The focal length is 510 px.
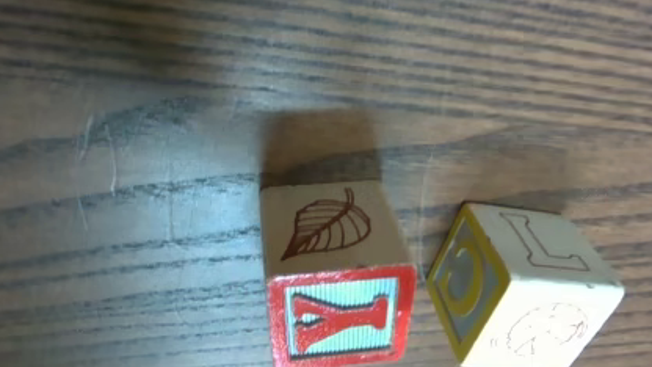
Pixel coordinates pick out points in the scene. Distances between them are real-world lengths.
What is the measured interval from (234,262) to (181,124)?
0.132ft

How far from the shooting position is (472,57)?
10.8 centimetres

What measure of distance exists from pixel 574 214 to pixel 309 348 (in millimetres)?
81

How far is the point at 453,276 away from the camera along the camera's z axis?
0.420 feet

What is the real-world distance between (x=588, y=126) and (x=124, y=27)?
0.342ft

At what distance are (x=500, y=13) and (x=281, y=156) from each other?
0.177 feet

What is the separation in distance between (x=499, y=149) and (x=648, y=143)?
0.129ft

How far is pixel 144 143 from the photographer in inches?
4.29

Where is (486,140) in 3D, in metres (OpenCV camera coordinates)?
(0.038, -0.010, 0.120)

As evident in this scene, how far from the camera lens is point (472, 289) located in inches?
4.68

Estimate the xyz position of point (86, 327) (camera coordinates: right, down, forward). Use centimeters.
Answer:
(-6.5, 3.9, 13.6)

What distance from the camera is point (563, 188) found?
131 mm

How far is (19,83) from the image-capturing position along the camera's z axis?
99 millimetres

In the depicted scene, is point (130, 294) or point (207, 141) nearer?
point (207, 141)

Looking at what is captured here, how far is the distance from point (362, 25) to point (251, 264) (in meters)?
0.065

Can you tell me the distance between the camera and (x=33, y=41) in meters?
0.095

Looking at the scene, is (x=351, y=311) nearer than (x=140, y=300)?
Yes

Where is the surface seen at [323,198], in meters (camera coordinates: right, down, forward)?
(-0.001, 0.003, 0.115)

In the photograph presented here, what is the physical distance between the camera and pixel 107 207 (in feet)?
0.382

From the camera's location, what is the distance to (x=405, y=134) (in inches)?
4.57
